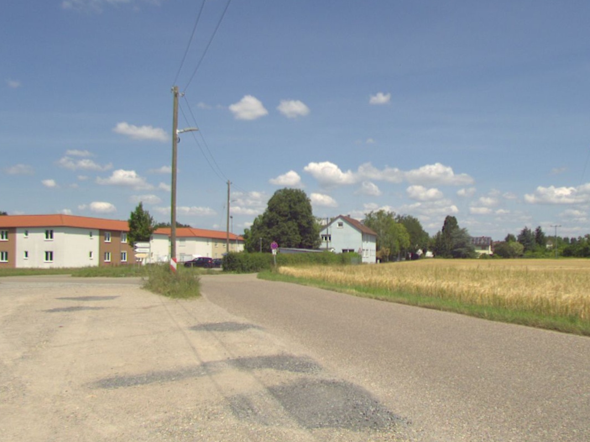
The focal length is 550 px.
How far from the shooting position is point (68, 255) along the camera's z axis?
242ft

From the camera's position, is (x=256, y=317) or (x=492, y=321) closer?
(x=492, y=321)

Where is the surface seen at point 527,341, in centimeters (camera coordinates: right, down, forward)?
(356, 180, 829)

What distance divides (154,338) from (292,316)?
3699 millimetres

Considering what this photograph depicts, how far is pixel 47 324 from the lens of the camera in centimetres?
1255

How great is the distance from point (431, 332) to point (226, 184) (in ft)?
161

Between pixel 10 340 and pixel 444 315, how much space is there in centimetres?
875

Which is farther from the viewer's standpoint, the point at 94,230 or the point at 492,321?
the point at 94,230

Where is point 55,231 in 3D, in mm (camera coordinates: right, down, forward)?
(-31341, 1423, 73138)

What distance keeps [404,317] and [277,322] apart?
276 cm

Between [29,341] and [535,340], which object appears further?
[29,341]

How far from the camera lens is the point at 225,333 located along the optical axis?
33.2 ft

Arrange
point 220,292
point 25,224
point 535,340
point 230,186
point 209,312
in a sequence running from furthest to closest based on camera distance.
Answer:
1. point 25,224
2. point 230,186
3. point 220,292
4. point 209,312
5. point 535,340

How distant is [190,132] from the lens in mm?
23877

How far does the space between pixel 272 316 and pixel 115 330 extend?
353 centimetres

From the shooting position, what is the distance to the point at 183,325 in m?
11.7

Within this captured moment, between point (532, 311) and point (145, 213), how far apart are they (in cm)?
4353

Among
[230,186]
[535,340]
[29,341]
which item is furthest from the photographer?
[230,186]

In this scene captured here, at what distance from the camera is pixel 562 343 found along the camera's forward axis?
26.1ft

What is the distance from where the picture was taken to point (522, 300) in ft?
42.7

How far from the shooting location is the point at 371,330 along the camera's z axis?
993 cm

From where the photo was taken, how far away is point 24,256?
74.5 metres

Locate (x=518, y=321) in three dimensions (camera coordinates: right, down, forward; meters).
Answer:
(4.36, 1.90, 10.57)
